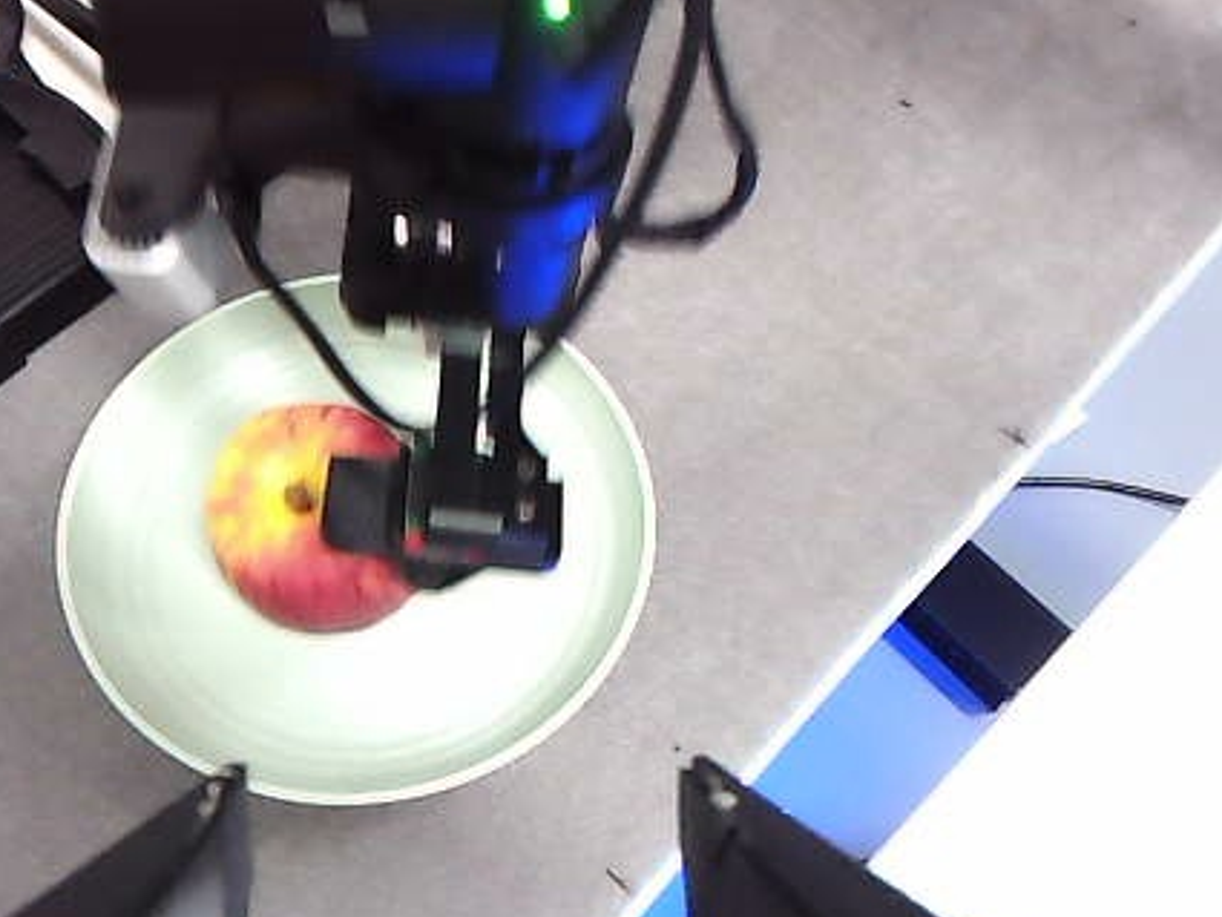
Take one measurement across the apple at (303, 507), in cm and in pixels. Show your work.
True size ≈ 7.0 cm
Edges: (295, 405), (314, 632)
Size in the image = √((314 − 295)² + (632 − 405)²) = 228 px
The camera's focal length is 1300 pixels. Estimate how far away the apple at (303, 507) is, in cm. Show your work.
Depth = focal length × true size / size in the image = 1300 × 7.0 / 228 = 39.9 cm
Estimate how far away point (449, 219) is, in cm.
27.5
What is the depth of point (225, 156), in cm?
29.2
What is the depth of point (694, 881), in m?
0.123
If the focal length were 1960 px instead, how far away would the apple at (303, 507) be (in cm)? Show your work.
Depth = focal length × true size / size in the image = 1960 × 7.0 / 228 = 60.2 cm
